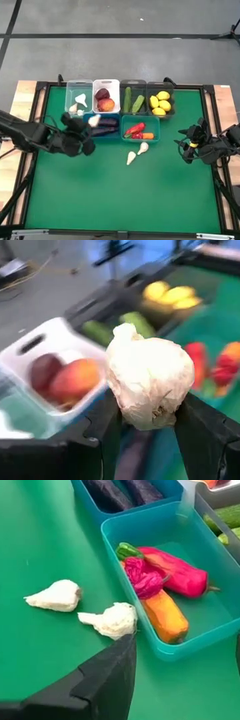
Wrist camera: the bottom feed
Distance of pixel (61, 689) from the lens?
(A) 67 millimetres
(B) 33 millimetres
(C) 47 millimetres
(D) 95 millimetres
(A)
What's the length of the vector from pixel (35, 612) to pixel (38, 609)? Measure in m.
0.006 metres
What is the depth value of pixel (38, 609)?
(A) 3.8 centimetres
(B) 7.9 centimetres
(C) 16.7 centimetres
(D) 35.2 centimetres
(D)
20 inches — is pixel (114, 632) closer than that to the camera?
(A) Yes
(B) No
(A)
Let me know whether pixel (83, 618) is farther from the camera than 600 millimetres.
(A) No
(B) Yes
(A)
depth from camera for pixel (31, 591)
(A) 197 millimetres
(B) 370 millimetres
(B)
